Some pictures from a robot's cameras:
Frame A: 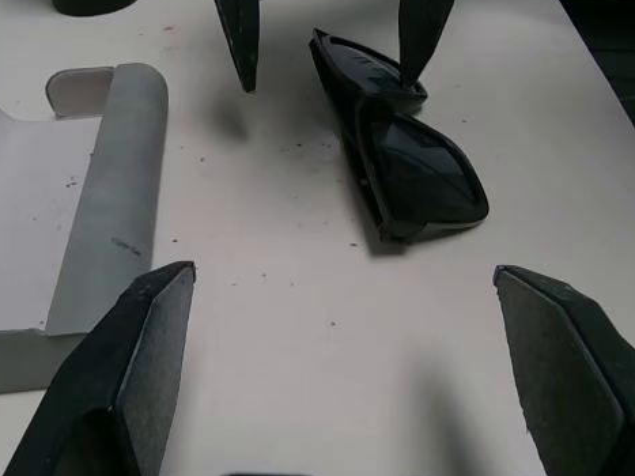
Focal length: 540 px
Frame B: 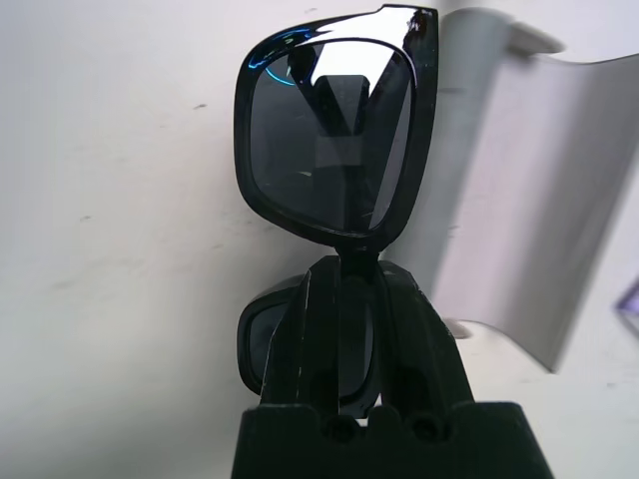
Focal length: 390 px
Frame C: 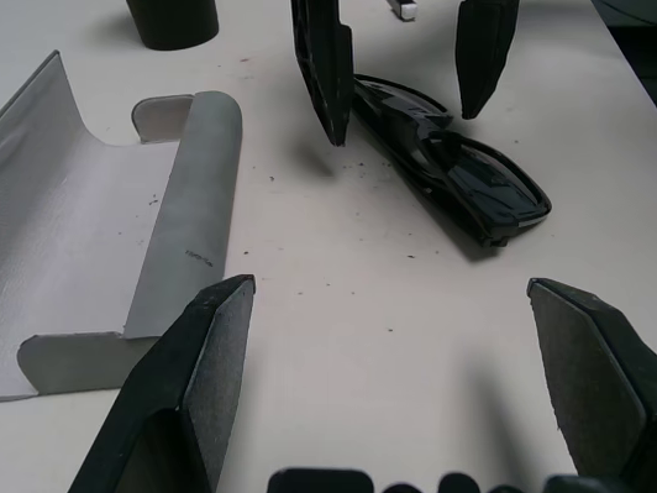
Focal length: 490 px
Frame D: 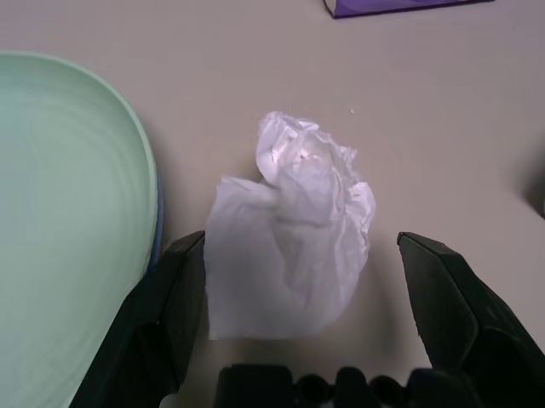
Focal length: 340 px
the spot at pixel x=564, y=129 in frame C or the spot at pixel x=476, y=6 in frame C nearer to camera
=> the spot at pixel x=476, y=6 in frame C
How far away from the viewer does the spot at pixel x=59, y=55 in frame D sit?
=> roughly 8.0 in
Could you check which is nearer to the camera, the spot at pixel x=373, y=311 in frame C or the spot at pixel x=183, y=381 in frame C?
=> the spot at pixel x=183, y=381 in frame C
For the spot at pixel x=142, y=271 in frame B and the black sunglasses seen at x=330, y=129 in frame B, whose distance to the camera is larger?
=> the spot at pixel x=142, y=271 in frame B
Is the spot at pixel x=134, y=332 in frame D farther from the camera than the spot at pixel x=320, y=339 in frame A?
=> no
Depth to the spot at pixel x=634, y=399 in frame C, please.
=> roughly 2.9 in
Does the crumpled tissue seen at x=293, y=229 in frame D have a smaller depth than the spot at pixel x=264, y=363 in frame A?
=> yes
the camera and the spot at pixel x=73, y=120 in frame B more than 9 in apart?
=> no
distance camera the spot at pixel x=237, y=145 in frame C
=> roughly 9.3 in
